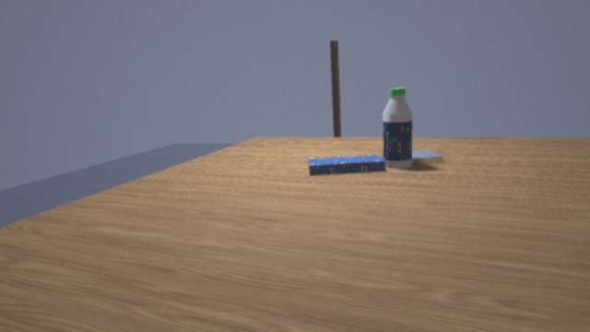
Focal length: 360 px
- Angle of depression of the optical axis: 13°
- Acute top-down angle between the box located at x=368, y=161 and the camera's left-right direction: 1°
